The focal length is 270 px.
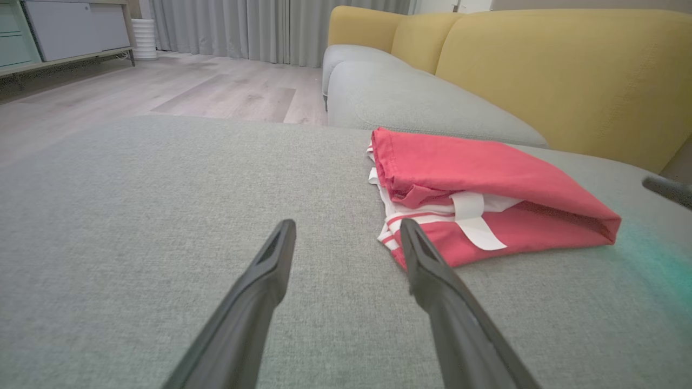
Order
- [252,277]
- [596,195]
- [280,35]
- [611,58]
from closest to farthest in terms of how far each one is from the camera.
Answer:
[252,277], [596,195], [611,58], [280,35]

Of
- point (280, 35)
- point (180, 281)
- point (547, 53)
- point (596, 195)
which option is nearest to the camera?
point (180, 281)

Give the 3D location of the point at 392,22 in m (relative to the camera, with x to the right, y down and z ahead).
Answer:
(0.423, -1.655, 2.333)

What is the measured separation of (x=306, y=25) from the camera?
3.029 metres

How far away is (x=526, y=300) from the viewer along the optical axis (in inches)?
7.14

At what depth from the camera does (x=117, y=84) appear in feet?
5.748

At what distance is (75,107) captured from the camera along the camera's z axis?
1336 millimetres

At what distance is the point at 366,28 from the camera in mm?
2376

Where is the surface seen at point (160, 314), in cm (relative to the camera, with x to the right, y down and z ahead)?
(-10.6, 6.2, 14.7)

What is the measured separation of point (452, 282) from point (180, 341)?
0.144 m

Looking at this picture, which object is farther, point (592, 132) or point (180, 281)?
point (592, 132)

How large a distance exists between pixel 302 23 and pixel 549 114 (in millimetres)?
3126

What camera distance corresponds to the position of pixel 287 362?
13.8cm

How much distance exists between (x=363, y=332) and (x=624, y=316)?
7.65 inches

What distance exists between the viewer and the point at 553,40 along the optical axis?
75.4 centimetres

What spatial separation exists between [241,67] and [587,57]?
2.829 m

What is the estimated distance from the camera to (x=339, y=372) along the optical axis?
13.7 centimetres

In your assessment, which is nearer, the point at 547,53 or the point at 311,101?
the point at 547,53

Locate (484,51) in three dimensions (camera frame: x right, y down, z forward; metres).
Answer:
(0.582, -0.651, 1.081)

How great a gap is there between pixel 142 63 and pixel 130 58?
14.5 cm

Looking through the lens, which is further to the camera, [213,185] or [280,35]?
[280,35]

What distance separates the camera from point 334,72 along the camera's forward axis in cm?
139.5

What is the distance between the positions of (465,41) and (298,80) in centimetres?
166.7
